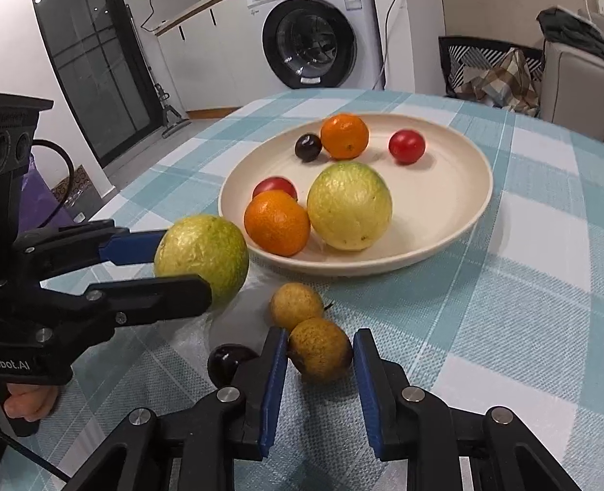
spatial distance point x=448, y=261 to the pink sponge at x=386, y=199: not in view
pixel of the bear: not in frame
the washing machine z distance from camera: 1.16 meters
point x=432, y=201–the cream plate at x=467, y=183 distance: 0.03 meters
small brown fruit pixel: x=320, y=356
